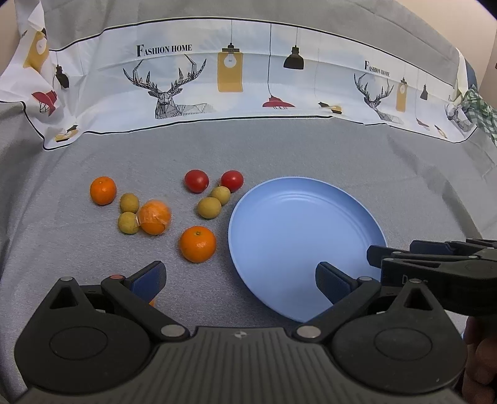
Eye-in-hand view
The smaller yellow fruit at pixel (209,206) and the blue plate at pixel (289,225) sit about 10.2 centimetres from each other.
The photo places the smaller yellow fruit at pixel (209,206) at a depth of 27.8 centimetres.
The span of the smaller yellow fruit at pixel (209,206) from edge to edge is 2.9 centimetres.
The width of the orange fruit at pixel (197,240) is 3.9 centimetres.
